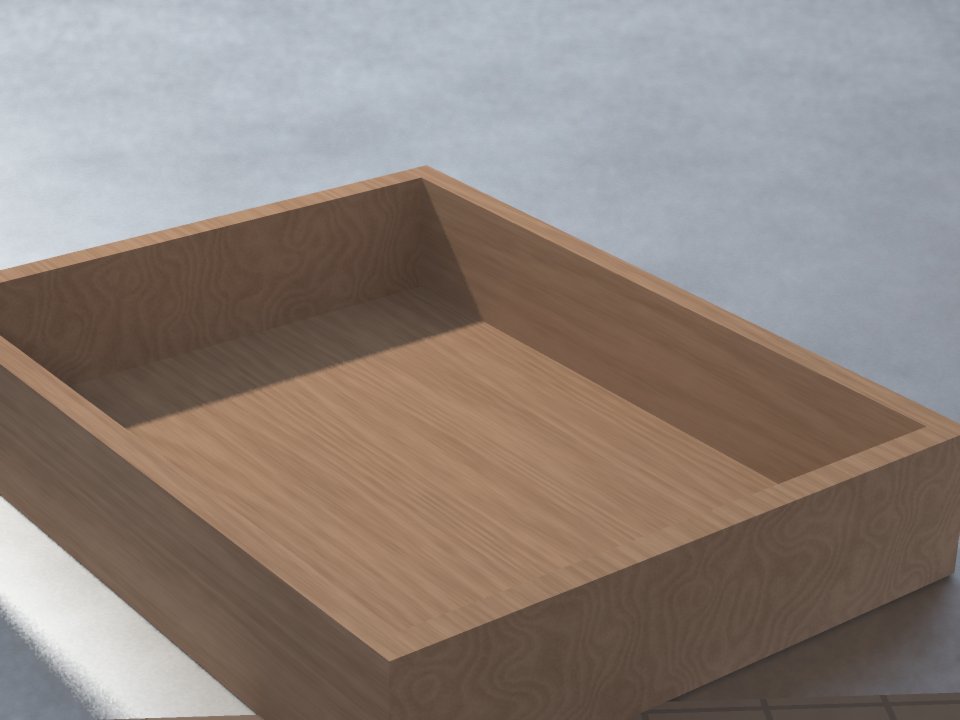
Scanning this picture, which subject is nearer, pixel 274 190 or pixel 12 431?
pixel 12 431

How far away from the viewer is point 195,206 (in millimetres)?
671

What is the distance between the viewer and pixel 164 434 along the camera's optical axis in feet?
1.735

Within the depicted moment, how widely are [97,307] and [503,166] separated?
0.195 meters

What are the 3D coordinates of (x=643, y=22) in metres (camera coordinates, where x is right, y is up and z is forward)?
(0.062, 0.129, 0.853)

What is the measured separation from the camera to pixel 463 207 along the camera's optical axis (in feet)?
1.921

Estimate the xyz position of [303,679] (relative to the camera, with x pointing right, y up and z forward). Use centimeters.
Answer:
(-3.3, -5.9, 41.2)

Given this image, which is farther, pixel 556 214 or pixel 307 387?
pixel 556 214

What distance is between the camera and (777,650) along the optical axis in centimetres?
45.4

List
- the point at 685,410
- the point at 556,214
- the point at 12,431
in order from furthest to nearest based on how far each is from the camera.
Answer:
the point at 556,214, the point at 685,410, the point at 12,431

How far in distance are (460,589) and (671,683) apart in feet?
0.178

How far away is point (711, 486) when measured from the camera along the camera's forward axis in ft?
1.677

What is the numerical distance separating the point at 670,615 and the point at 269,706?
79 millimetres

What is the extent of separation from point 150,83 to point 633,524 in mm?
343

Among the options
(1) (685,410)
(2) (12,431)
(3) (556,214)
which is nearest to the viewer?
(2) (12,431)

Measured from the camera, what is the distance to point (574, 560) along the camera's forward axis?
0.480 metres

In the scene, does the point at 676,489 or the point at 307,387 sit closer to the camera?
the point at 676,489

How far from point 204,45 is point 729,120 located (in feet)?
0.649

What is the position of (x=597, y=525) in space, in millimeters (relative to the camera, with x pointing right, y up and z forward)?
(26, -37, 494)

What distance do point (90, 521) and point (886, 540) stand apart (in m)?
0.167

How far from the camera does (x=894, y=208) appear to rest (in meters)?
0.681

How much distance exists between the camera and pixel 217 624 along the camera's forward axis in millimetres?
435

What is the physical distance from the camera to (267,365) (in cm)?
56.4
